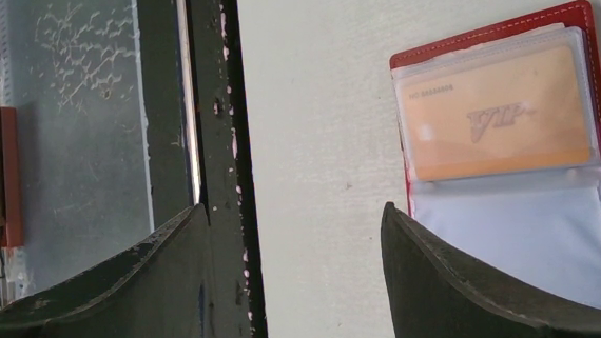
Suppose a hand presses on the camera-view right side of the wallet and shoves it sideways; will the wallet go away from the gripper or toward the gripper? toward the gripper
Reading the photo right to left like a line of Arabic text, do you come to the gold card near <492, 116> before or after the photo's centre? before
